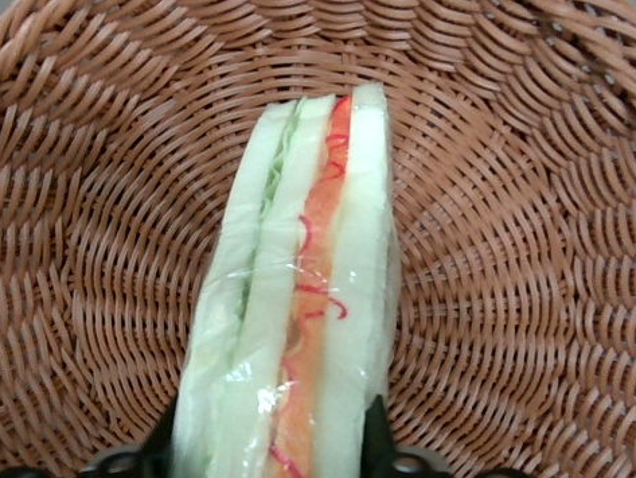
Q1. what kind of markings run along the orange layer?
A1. there are curvy red squiggles along it.

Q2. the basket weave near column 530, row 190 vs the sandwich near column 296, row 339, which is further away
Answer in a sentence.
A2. It would be the basket weave.

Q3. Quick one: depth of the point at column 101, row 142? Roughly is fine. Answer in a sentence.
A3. The camera is 9 inches from the point at column 101, row 142.

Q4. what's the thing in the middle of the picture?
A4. it's a sandwich in clear wrapping.

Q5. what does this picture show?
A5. a plastic-wrapped sandwich with pale bread and green and orange fillings is between dark gripper fingers over a brown wicker basket.

